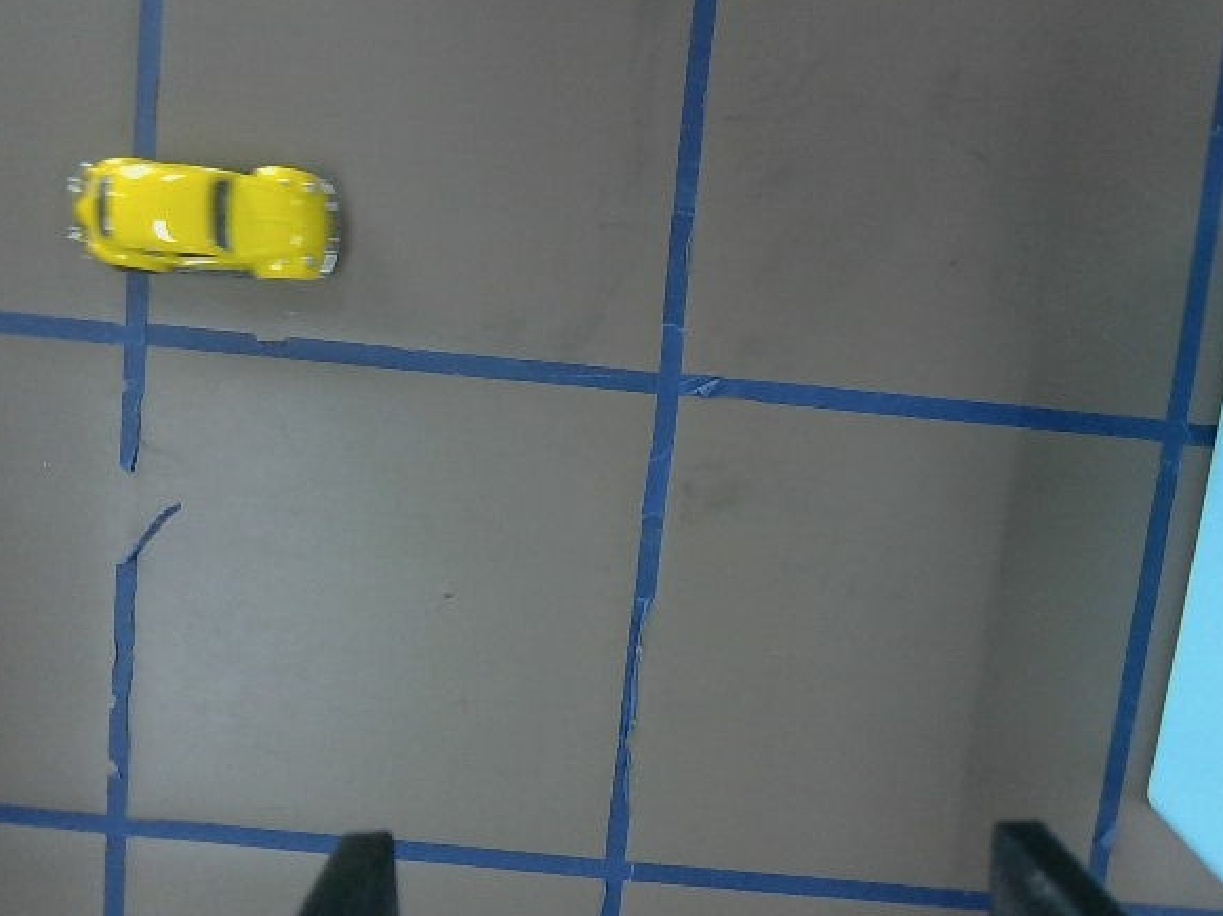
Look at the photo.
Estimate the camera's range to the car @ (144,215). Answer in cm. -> approximately 41.8 cm
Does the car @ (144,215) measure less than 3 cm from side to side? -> no
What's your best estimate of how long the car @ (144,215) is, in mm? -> approximately 112 mm
